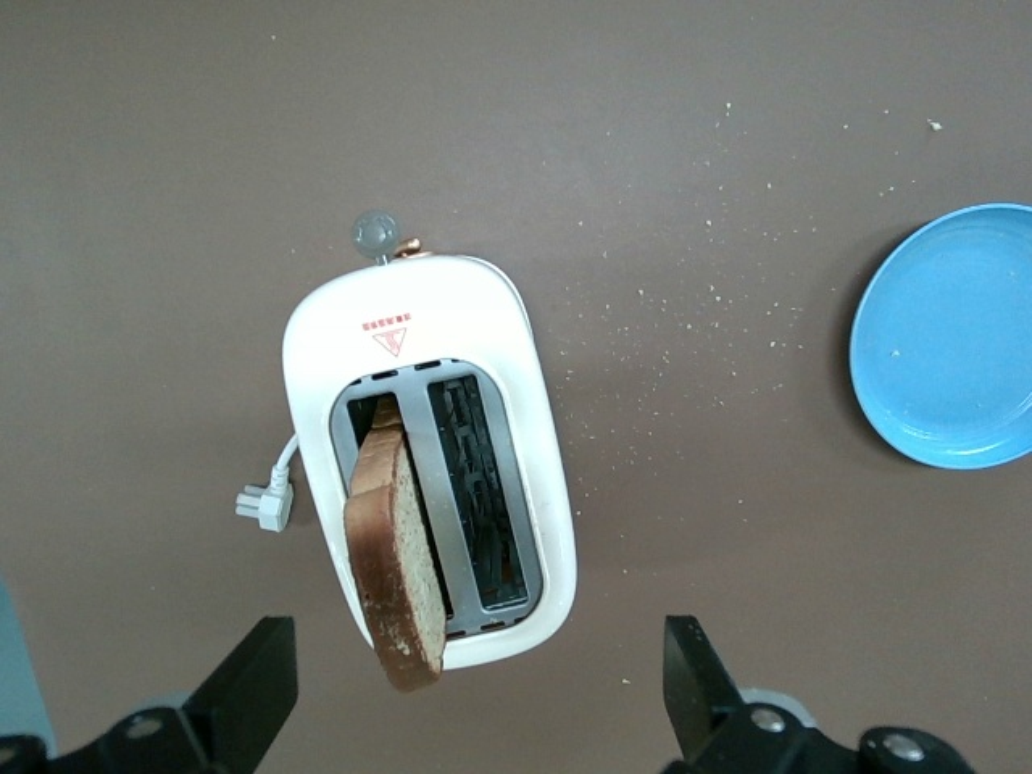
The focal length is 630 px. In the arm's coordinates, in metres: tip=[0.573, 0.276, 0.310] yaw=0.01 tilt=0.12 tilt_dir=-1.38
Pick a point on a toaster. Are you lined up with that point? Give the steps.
Toaster: pixel (516, 405)
Where the gripper would land: (494, 450)
Offset right in the picture ≈ 0.012 m
Offset up in the picture ≈ 0.024 m
Picture right, in the arm's axes = (cos(yaw), sin(yaw)) = (cos(0.01), sin(0.01)) = (1.000, 0.010)
Picture up, in the arm's axes = (-sin(yaw), cos(yaw)) = (-0.010, 1.000)
Move = offset right · picture right + offset up · picture up = 0.012 · (1.000, 0.010) + 0.024 · (-0.010, 1.000) = (0.012, 0.024) m
New position = tip + move = (0.573, 0.276) + (0.012, 0.024) = (0.585, 0.300) m
Distance to move = √(0.012² + 0.024²) = 0.027 m
Lined up (within 0.02 m)? 0.027 ≥ 0.02, so no
